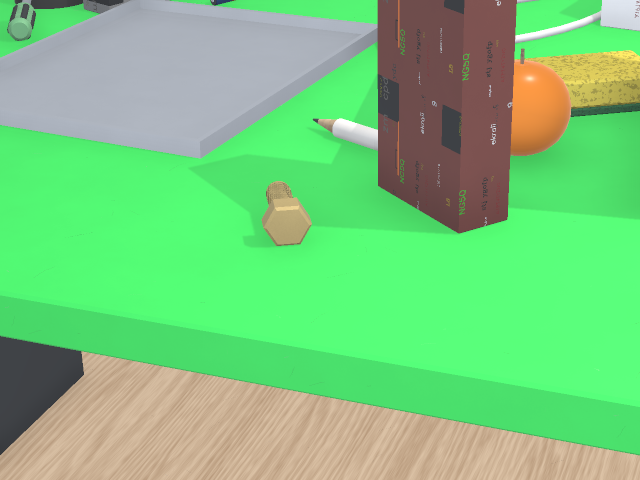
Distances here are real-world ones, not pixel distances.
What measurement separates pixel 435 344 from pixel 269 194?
0.184 metres

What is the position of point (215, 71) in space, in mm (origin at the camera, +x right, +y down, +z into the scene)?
(-85, -137, 1077)

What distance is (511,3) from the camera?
74.8cm

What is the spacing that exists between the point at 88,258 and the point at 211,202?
0.103 metres

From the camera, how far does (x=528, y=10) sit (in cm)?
123.4

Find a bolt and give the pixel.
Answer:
(285, 216)

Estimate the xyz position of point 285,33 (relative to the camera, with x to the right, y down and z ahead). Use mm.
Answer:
(-31, -183, 1172)

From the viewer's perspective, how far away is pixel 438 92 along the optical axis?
77.3cm

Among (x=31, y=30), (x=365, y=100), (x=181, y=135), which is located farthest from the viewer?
(x=31, y=30)

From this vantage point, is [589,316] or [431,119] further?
[431,119]

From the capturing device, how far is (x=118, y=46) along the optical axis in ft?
3.762

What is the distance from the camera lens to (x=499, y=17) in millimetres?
747

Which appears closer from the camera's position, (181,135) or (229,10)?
(181,135)

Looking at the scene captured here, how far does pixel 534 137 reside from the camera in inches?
34.36

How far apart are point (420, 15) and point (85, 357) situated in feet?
4.315

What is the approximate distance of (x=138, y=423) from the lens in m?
1.815

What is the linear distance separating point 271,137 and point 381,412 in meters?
0.943

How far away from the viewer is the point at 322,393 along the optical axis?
2.239ft
